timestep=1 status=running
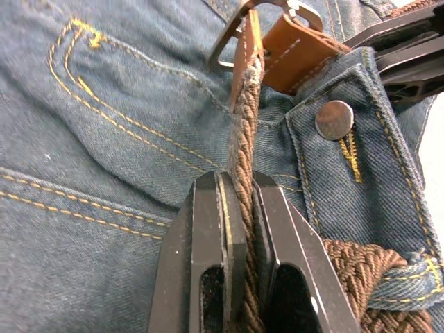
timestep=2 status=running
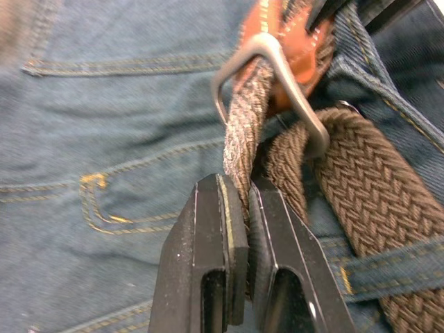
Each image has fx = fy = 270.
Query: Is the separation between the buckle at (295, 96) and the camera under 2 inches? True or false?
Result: False
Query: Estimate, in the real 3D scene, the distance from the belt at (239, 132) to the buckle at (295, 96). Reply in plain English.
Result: Straight-line distance, the belt at (239, 132) to the buckle at (295, 96): 0.9 inches.
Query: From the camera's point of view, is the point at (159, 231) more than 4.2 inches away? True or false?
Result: True
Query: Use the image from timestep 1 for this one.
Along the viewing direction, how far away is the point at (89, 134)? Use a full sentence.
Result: The picture puts the point at (89, 134) at a depth of 4.4 inches.
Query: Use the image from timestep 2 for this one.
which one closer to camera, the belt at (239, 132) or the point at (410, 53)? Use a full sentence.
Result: Between the point at (410, 53) and the belt at (239, 132), the nearer to the camera turns out to be the belt at (239, 132).
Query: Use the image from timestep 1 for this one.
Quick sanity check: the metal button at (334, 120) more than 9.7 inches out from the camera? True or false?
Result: False
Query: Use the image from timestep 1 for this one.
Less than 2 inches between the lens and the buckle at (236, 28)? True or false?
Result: False
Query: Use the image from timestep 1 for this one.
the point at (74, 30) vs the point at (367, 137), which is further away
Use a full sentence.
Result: Between the point at (367, 137) and the point at (74, 30), the one that lies farther from the camera is the point at (74, 30).
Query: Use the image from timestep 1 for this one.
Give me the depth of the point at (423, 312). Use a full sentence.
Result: Looking through the camera, the point at (423, 312) is about 3.1 inches away.
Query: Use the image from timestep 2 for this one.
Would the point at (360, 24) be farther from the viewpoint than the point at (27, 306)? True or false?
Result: False
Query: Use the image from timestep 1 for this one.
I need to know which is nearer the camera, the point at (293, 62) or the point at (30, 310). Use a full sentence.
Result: Weighing the point at (293, 62) against the point at (30, 310) for camera distance, the nearer is the point at (30, 310).
